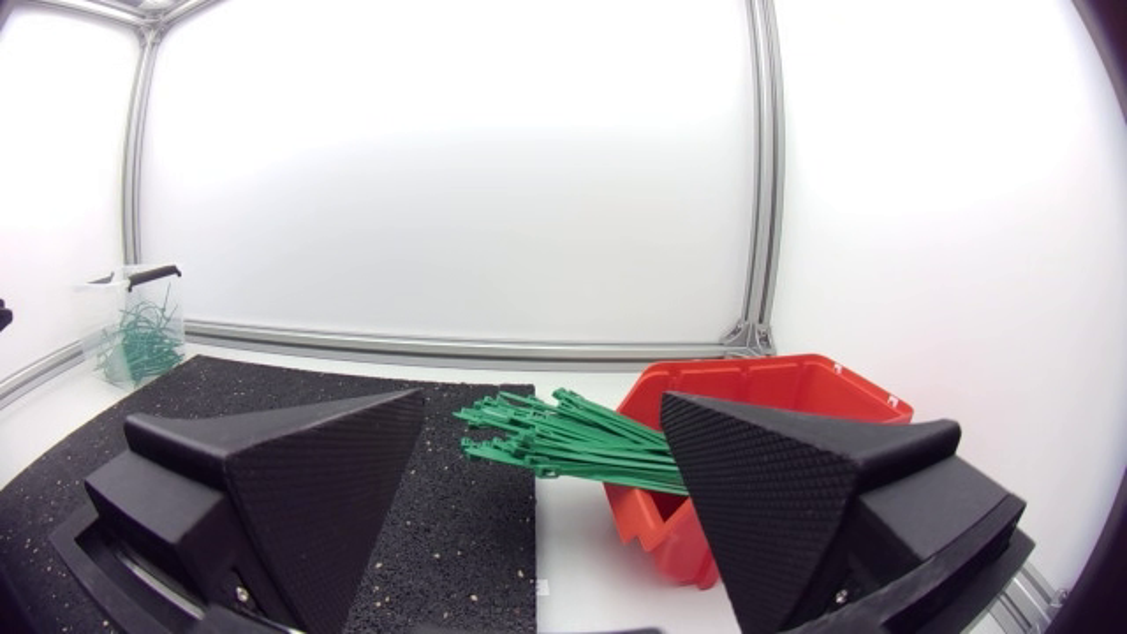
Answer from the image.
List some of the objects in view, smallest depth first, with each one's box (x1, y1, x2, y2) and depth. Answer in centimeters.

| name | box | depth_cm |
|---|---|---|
| red plastic bin | [606, 354, 912, 590] | 19.2 |
| black speckled rubber mat | [0, 356, 535, 632] | 24.2 |

